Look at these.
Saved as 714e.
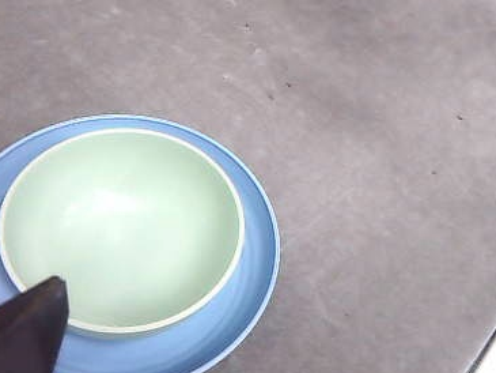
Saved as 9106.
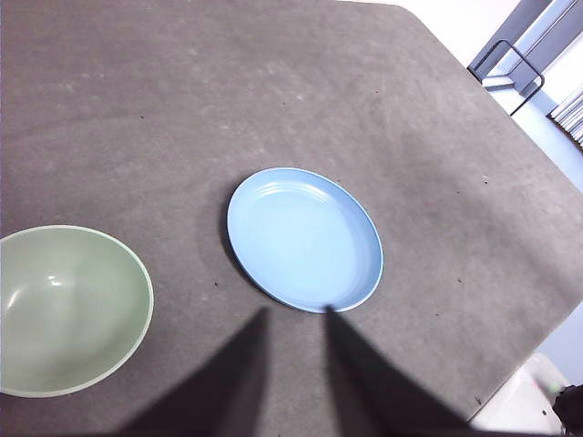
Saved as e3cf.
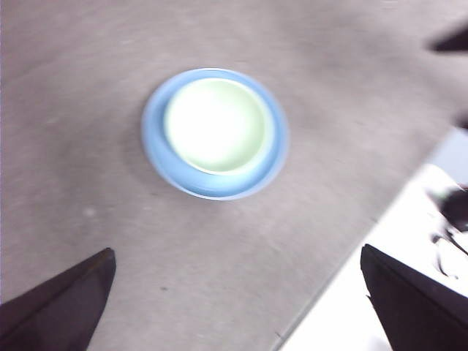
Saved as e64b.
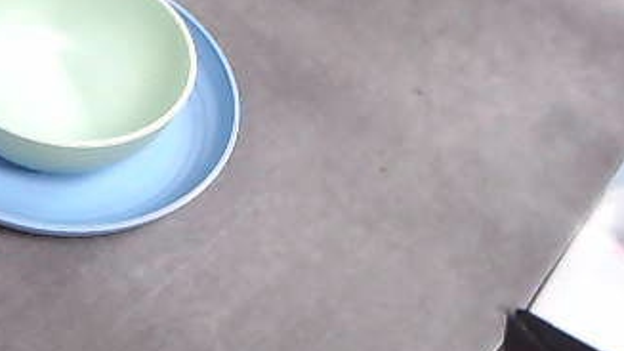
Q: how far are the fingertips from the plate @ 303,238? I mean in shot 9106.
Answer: 382 mm
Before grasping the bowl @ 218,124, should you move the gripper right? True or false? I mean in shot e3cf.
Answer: false
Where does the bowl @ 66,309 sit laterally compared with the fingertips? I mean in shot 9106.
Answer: 205 mm left
